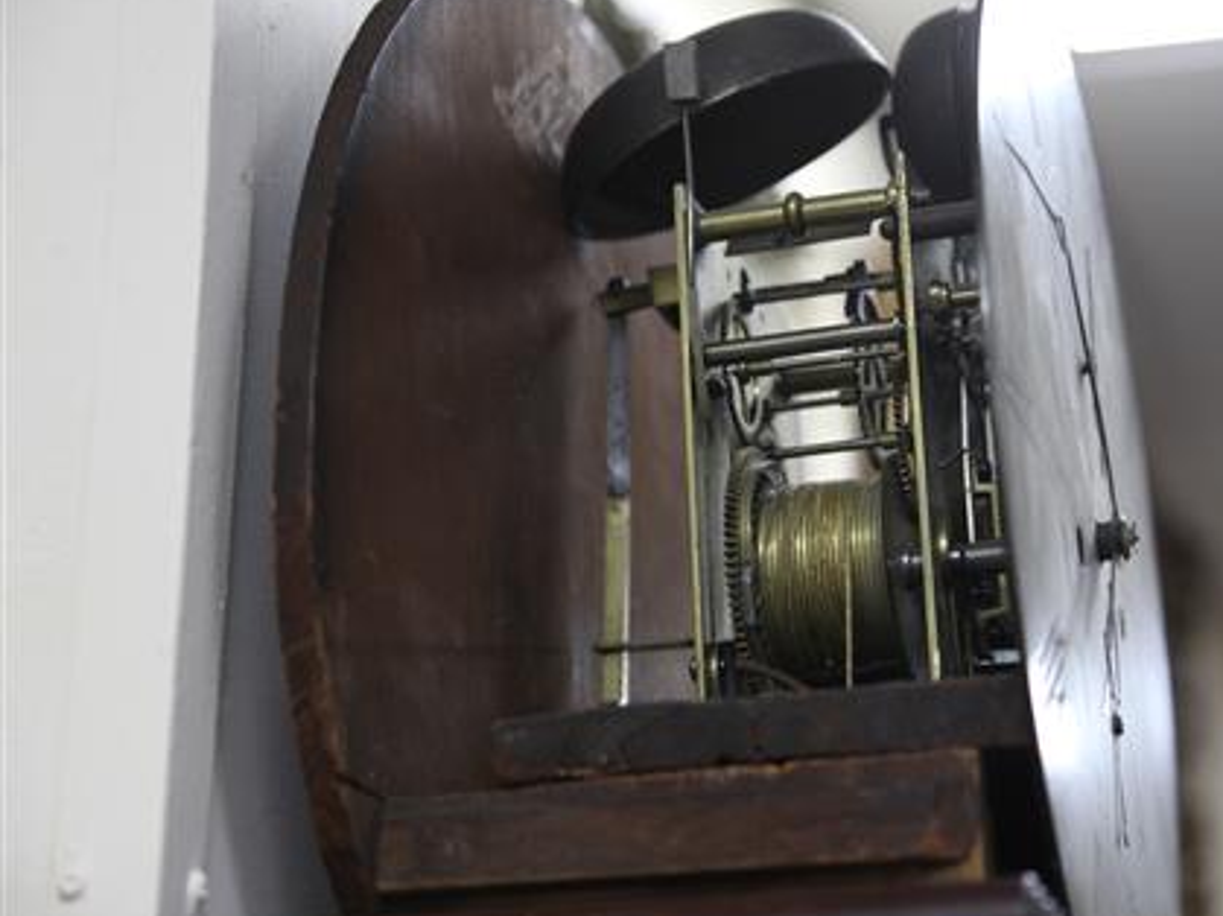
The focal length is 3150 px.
Say how far the minute hand @ column 1081, row 319 is from the toothed wheel @ column 745, row 541. Give it in cm.

About 16.1 cm

Given the minute hand @ column 1081, row 319 and the wooden base block @ column 693, row 827, return the one farther from the camera.

The minute hand

I'd like the real length of the toothed wheel @ column 745, row 541, please. Give it in cm.

About 5.9 cm

How much length does the wooden base block @ column 693, row 827 have in cm?

About 14.6 cm

